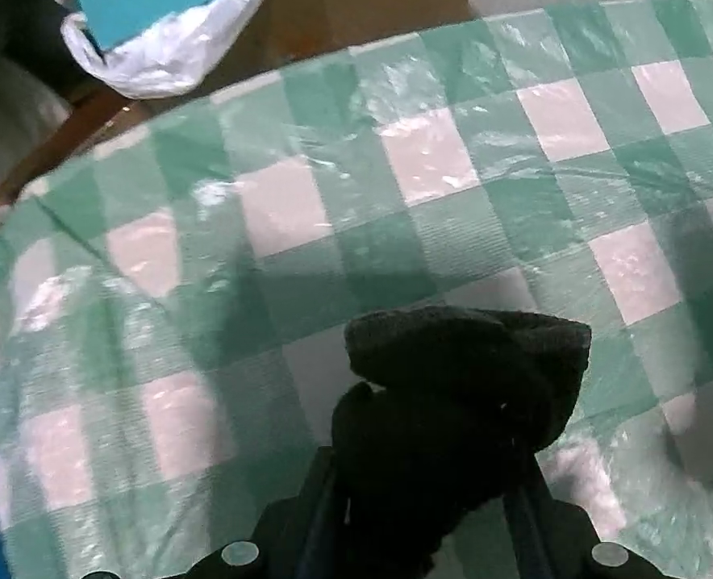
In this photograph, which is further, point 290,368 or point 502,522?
point 290,368

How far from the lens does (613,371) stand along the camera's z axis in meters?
0.156

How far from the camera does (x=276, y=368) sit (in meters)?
0.167

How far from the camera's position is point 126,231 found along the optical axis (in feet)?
0.601

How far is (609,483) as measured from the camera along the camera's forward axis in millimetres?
143

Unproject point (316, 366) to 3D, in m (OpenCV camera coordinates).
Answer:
(-0.014, 0.026, 0.166)

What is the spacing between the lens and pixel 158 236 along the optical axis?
183 millimetres

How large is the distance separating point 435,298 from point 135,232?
0.120 m

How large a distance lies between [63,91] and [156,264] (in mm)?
622

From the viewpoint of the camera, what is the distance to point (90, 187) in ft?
0.614

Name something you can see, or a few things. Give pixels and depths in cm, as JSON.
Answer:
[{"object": "green checked tablecloth", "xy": [473, 193], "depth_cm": 17.9}, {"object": "white plastic bag", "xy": [159, 47], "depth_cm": 31.7}, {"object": "black sock", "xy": [449, 426], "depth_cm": 9.3}]

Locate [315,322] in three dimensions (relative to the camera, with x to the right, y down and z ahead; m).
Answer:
(-0.014, 0.011, 0.171)

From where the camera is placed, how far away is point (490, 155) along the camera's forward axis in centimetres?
18.2

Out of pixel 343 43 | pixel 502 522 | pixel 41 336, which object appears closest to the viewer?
pixel 502 522

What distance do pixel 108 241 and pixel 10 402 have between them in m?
0.079

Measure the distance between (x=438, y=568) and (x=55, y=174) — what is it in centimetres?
22.4

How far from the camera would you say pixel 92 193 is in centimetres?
18.7

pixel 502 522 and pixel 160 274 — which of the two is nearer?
pixel 502 522
